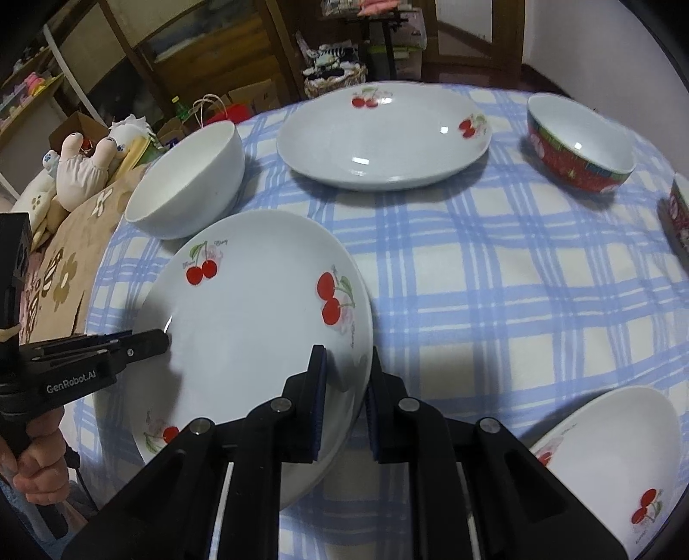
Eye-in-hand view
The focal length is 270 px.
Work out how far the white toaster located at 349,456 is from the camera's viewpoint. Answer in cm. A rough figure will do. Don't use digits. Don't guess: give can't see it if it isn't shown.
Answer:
can't see it
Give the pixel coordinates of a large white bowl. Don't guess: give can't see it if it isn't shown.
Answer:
190,181
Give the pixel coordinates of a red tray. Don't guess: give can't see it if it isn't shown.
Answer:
can't see it
